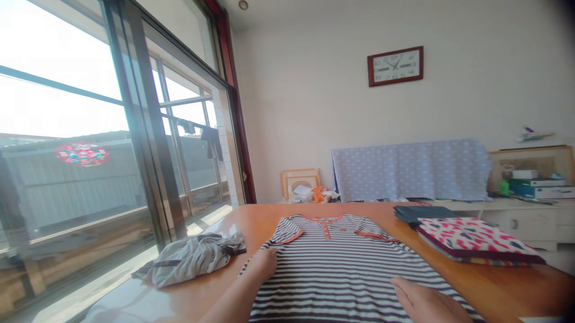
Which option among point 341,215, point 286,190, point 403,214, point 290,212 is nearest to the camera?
point 403,214

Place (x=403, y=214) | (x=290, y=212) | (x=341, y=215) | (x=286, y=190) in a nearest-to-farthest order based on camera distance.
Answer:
(x=403, y=214) < (x=341, y=215) < (x=290, y=212) < (x=286, y=190)

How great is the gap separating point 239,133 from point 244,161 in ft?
1.34

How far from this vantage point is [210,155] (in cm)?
272.9

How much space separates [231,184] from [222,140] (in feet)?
2.28

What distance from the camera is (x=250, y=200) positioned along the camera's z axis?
1.73 m

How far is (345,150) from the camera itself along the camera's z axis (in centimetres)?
146.6

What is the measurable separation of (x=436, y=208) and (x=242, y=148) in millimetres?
1601

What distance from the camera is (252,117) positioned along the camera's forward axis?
6.401 ft

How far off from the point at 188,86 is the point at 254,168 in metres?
2.62

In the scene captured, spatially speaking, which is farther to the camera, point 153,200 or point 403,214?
point 153,200

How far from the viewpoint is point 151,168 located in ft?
2.54

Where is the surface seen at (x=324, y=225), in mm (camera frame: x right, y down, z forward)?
(169, 380, 683)

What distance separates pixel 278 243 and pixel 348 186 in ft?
3.81

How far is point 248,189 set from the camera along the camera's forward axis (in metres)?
1.70

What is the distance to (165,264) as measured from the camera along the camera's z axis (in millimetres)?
475

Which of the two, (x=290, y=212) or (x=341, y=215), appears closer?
(x=341, y=215)

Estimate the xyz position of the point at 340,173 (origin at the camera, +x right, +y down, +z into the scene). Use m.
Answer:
(0.531, 0.112, 1.483)

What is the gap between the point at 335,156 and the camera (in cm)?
148.2

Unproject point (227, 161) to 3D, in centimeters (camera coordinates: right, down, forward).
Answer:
(-72.6, -6.8, 168.8)

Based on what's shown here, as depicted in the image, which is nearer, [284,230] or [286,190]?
[284,230]

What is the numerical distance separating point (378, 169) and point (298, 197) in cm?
94.6

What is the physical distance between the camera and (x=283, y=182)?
1840mm
